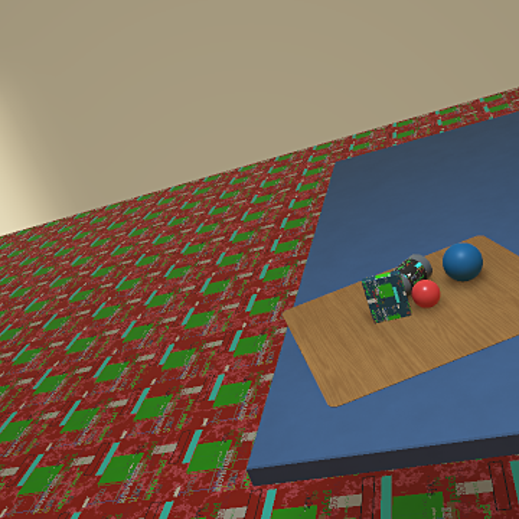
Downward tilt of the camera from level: 21°
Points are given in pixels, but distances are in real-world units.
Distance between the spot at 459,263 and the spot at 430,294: 0.070 m
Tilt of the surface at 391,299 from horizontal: 90°
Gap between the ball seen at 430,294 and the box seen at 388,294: 0.006 m
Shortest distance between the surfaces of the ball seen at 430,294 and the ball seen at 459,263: 0.034 m
